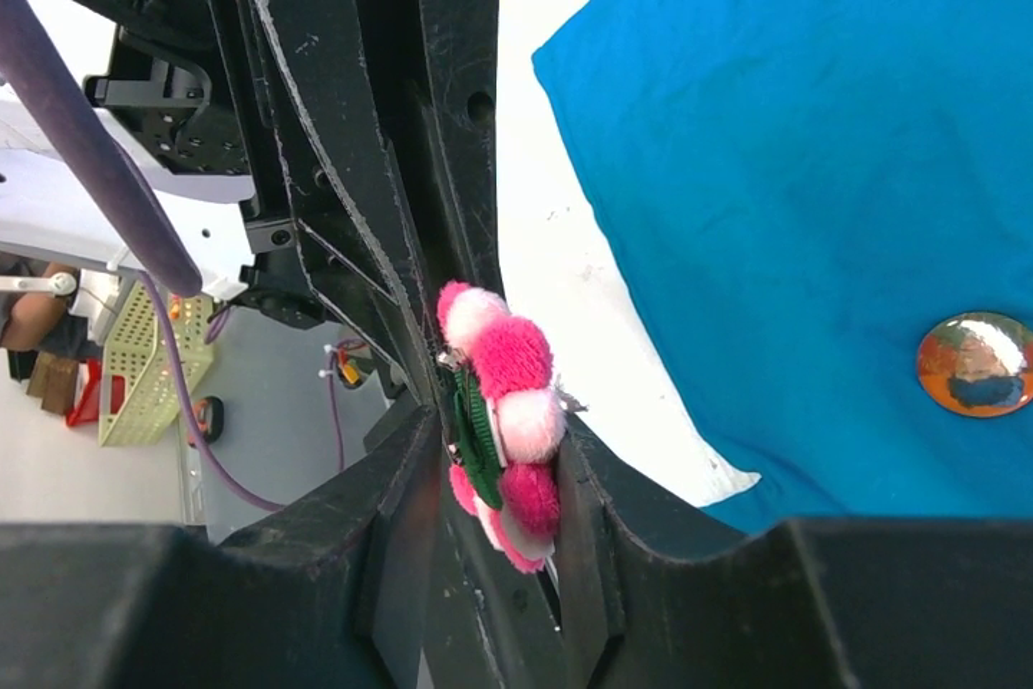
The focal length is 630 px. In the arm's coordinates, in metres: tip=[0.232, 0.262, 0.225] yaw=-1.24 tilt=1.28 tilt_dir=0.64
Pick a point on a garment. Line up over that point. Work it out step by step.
Garment: pixel (847, 154)
Where the gripper would land: (493, 419)
Error right in the picture ≈ 0.033 m
Error up in the picture ≈ 0.156 m
Picture right, in the arm's axes = (cos(yaw), sin(yaw)) = (cos(-1.24), sin(-1.24)) = (0.325, -0.946)
Picture up, in the arm's axes = (-sin(yaw), cos(yaw)) = (0.946, 0.325)
Move = error right · picture right + error up · picture up = 0.033 · (0.325, -0.946) + 0.156 · (0.946, 0.325) = (0.158, 0.019) m
Goal = tip + move = (0.232, 0.262) + (0.158, 0.019) = (0.390, 0.281) m
Distance to move = √(0.158² + 0.019²) = 0.159 m
Lined up already (within 0.02 m)? 0.159 ≥ 0.02, so no
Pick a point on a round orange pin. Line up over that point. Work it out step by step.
Round orange pin: pixel (982, 358)
Where the gripper would land: (493, 419)
Error right in the picture ≈ 0.071 m
Error up in the picture ≈ 0.042 m
Picture right, in the arm's axes = (cos(yaw), sin(yaw)) = (cos(-1.24), sin(-1.24)) = (0.325, -0.946)
Picture up, in the arm's axes = (-sin(yaw), cos(yaw)) = (0.946, 0.325)
Move = error right · picture right + error up · picture up = 0.071 · (0.325, -0.946) + 0.042 · (0.946, 0.325) = (0.063, -0.054) m
Goal = tip + move = (0.232, 0.262) + (0.063, -0.054) = (0.295, 0.208) m
Distance to move = √(0.063² + (-0.054)²) = 0.083 m
Lined up already (within 0.02 m)? 0.083 ≥ 0.02, so no
